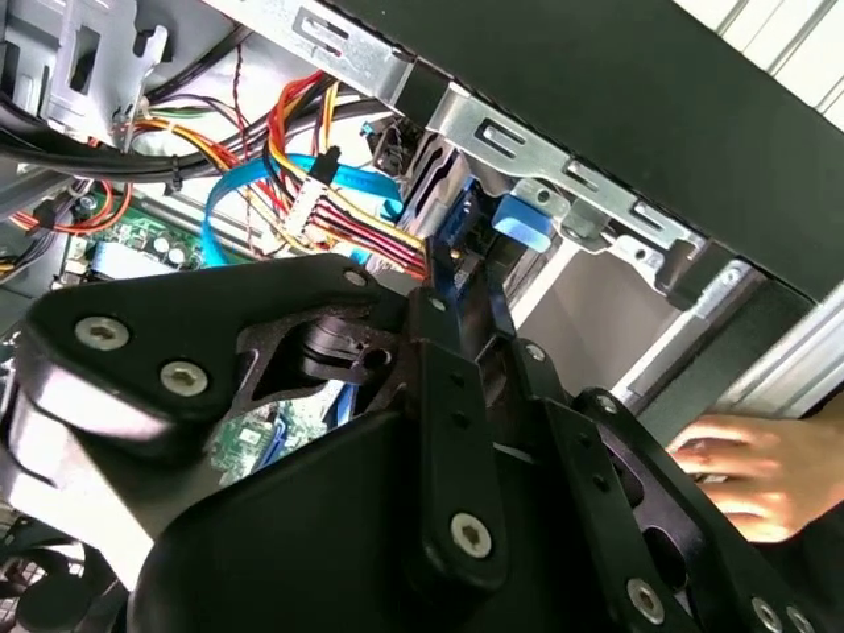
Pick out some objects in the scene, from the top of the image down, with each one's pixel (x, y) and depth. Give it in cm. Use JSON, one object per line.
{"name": "metal drive bracket", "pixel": [313, 30], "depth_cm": 11.3}
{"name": "black cable", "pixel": [239, 34], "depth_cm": 25.4}
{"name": "metal drive bracket", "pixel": [103, 65], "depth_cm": 21.2}
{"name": "metal drive bracket", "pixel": [472, 125], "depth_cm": 12.5}
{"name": "black cable", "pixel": [30, 141], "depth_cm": 18.6}
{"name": "blue ribbon cable", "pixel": [381, 186], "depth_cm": 19.4}
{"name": "multicolored wire bundle", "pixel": [336, 216], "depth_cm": 15.2}
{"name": "multicolored wire bundle", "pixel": [106, 216], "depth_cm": 27.7}
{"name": "blue plastic latch", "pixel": [514, 218], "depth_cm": 14.3}
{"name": "green circuit board", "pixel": [136, 230], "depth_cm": 29.5}
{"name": "green circuit board", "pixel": [239, 443], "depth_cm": 38.2}

